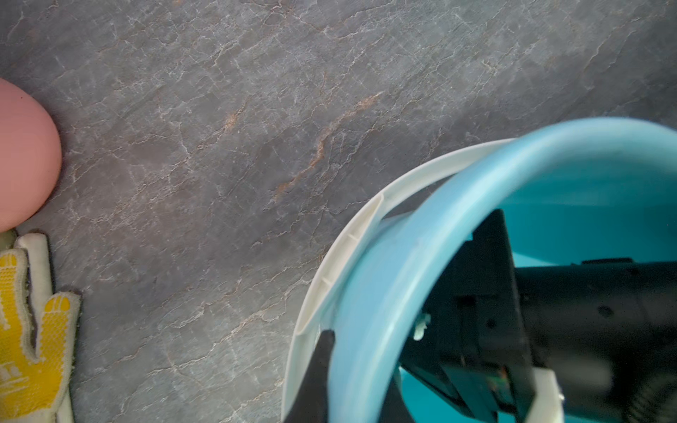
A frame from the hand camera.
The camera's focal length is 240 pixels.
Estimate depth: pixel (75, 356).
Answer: About 26.6 cm
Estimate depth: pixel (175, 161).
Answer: About 28.3 cm
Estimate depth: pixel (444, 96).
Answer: About 28.4 cm
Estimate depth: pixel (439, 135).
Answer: About 28.0 cm
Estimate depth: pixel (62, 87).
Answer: About 29.4 cm
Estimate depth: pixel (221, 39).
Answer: About 29.5 cm
